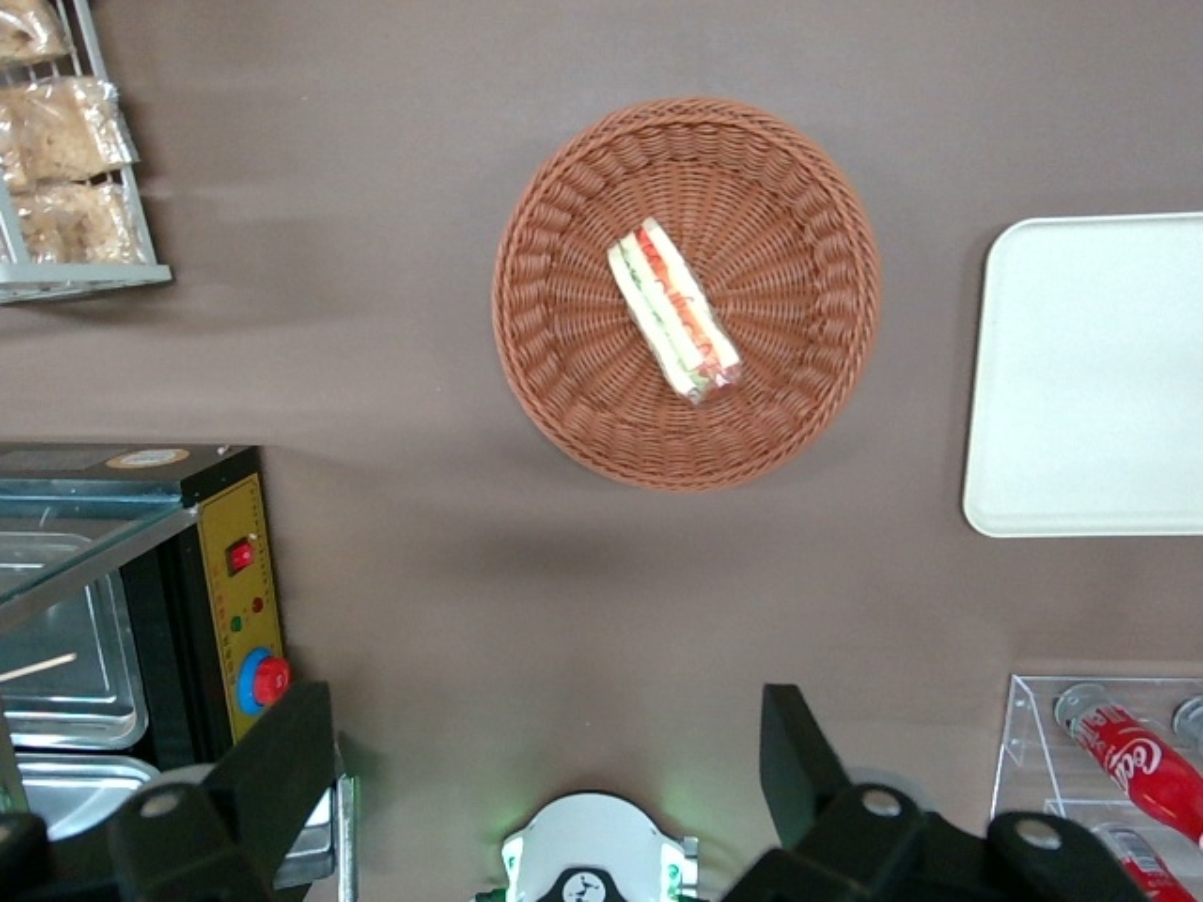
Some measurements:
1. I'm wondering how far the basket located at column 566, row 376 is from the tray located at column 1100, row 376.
44.4 centimeters.
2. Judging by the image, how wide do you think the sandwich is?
5.2 centimeters.
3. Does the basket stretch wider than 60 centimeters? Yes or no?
No.
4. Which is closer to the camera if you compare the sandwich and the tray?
The sandwich.
